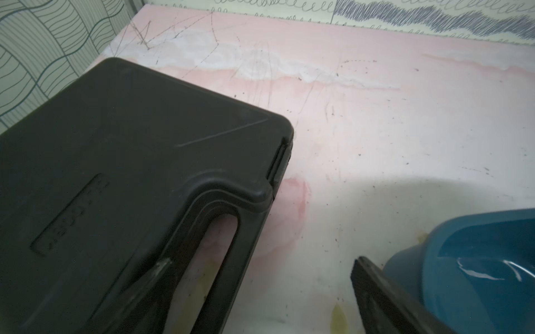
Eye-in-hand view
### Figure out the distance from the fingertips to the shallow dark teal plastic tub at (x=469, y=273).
About 17.5 centimetres

